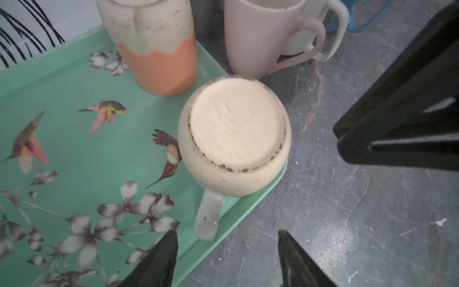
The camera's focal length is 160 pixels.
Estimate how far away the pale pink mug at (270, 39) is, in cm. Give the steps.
True span ≈ 10.6 cm
Edge pixels: (225, 39), (324, 39)
Span in pixels = 324 − 225 = 99 px
Depth = focal length × true span / span in pixels = 160 × 10.6 / 99 = 17.1 cm
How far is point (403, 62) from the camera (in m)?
0.089
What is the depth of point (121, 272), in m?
0.155
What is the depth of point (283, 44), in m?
0.178
